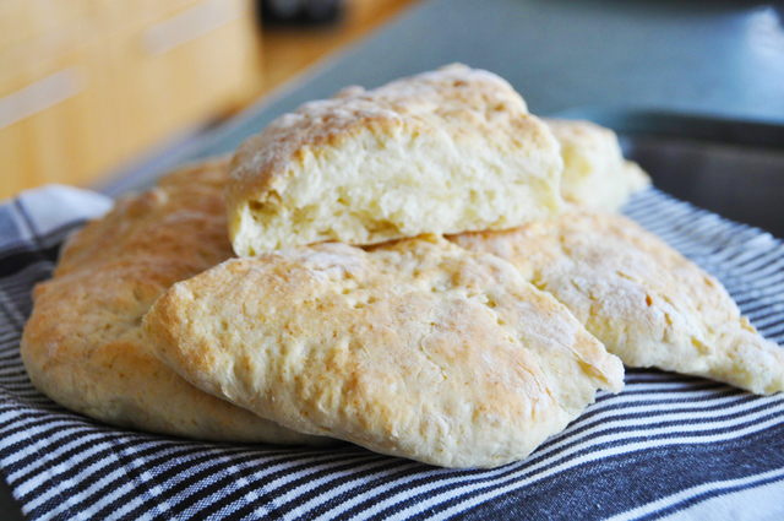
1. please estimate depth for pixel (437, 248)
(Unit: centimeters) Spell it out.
Thirty-three centimetres
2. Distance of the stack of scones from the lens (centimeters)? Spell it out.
Thirty-one centimetres
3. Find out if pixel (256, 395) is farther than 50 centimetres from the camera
No
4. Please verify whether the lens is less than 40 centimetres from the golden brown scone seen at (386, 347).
Yes
